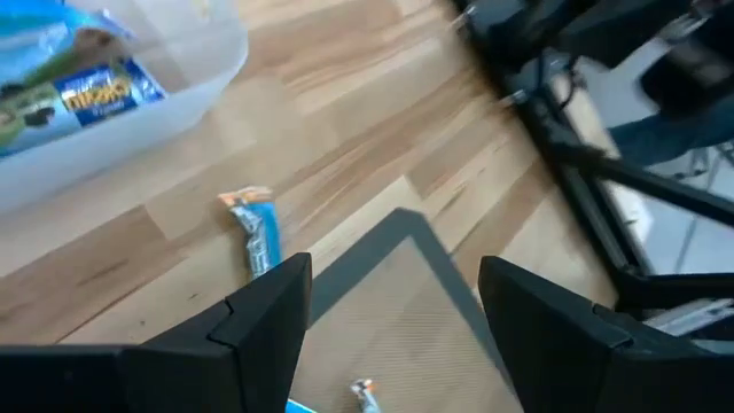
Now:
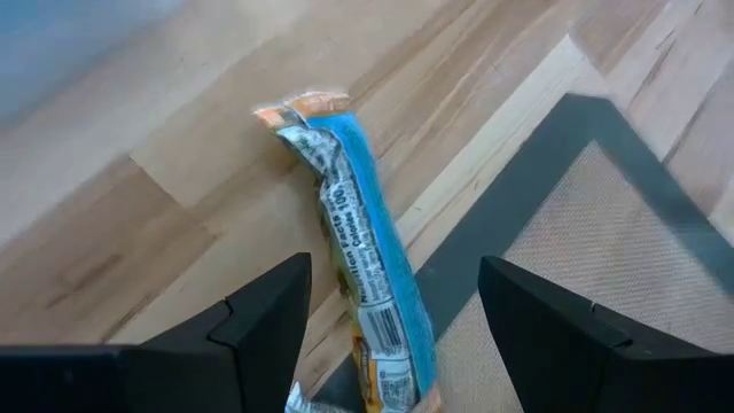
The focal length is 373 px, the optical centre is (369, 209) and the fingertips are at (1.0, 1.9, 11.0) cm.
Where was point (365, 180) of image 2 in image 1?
[272, 240]
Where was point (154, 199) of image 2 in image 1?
[152, 232]
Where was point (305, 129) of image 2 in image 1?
[245, 209]
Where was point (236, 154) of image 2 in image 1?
[203, 215]
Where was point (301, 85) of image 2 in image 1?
[246, 183]
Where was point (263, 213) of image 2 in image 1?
[212, 249]
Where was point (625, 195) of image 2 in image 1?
[424, 270]
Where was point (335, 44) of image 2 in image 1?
[269, 163]
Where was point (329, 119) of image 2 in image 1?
[259, 205]
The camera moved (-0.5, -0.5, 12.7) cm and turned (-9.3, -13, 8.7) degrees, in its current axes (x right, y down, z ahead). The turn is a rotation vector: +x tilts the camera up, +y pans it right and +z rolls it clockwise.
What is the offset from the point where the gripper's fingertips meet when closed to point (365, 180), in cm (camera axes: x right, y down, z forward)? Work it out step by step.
Match in image 1: (272, 240)
Lens distortion: small
With the camera's turn undone = (272, 240) rotated by (9.3, 13, -8.7) degrees = (360, 187)
Shift in y = 187 - 180 = 7 px, too small to triangulate
Estimated depth: about 12.2 cm
Right of the camera = (x - centre x) * depth / focal length = (365 - 369) * 12.2 / 373 = -0.1 cm
Down from the camera = (y - centre y) * depth / focal length = (180 - 209) * 12.2 / 373 = -0.9 cm
Offset = (right, down, depth) - fingertips = (-0.1, -0.9, 12.2) - (1.0, 1.9, 11.0) = (-1.1, -2.8, 1.2) cm
Between the fingers? no
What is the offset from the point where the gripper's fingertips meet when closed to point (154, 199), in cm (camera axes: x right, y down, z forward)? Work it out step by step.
Match in image 1: (152, 232)
Lens distortion: small
With the camera's turn undone = (152, 232) rotated by (9.3, 13, -8.7) degrees = (255, 195)
Shift in x = 255 - 154 = 101 px
Pixels from centre = 255 - 369 = -114 px
Depth = (focal length * move right - pixels from centre * move ahead) / shift = (373 * (-0.5) - (-114) * 12.7) / 101 = (-186.5 - (-1447.8)) / 101 = 1261.3 / 101 = 12.5 cm
Right of the camera = (x - centre x) * depth / focal length = (154 - 369) * 12.5 / 373 = -7.2 cm
Down from the camera = (y - centre y) * depth / focal length = (199 - 209) * 12.5 / 373 = -0.3 cm
Offset = (right, down, depth) - fingertips = (-7.2, -0.3, 12.5) - (1.0, 1.9, 11.0) = (-8.2, -2.2, 1.5) cm
Between the fingers? no
